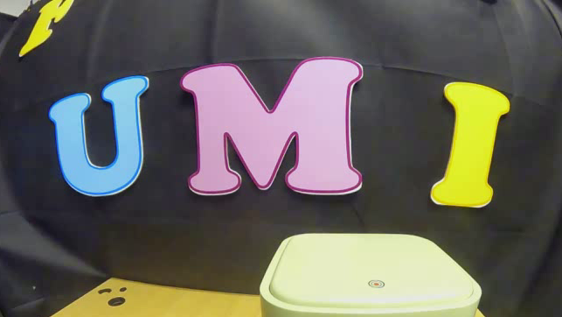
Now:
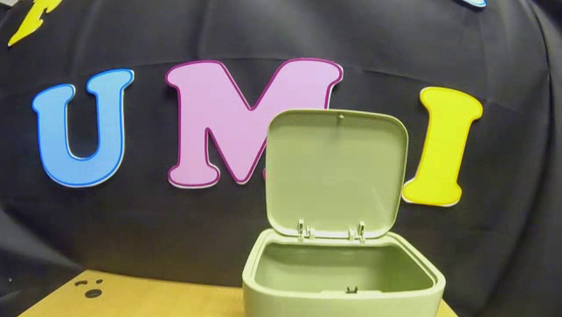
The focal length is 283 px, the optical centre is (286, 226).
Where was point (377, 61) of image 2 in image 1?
[396, 58]
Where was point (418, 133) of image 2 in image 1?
[444, 131]
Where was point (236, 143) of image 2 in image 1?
[256, 147]
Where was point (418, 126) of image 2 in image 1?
[444, 124]
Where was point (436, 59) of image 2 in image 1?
[457, 54]
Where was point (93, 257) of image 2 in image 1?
[117, 266]
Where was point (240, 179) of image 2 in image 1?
[262, 184]
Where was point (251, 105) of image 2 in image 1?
[269, 108]
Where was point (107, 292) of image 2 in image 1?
[131, 300]
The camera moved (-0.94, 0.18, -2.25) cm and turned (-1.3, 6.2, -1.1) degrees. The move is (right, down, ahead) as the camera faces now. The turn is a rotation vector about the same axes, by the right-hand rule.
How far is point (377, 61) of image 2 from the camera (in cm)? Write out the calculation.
Same point in image 1: (396, 58)
Lens distortion: too large to triangulate
Estimated depth ≈ 44.5 cm
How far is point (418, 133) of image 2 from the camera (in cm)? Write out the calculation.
Same point in image 1: (444, 131)
Lens distortion: too large to triangulate
Estimated depth ≈ 51.0 cm
